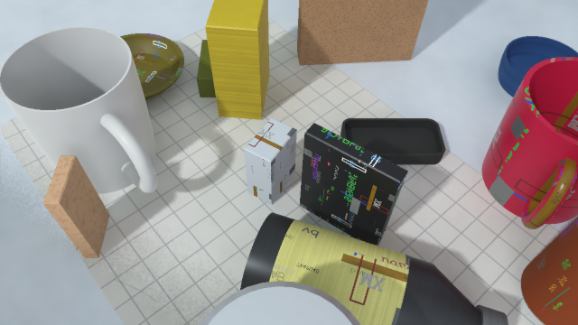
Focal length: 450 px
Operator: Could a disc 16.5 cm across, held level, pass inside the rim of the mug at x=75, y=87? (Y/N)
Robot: N.
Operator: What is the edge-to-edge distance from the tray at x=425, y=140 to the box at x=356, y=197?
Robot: 4.5 cm.
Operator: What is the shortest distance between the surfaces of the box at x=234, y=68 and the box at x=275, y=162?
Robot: 4.6 cm.
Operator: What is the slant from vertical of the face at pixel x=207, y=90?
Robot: 0 degrees.
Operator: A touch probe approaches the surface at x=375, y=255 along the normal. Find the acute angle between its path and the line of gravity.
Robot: 28 degrees.
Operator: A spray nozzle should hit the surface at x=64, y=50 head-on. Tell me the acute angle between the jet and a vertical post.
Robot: 89 degrees.
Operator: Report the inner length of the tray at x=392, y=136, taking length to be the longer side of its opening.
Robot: 7.5 cm.
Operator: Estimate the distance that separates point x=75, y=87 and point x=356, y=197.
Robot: 22.7 cm.
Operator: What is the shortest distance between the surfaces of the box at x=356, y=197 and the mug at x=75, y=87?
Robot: 9.4 cm.
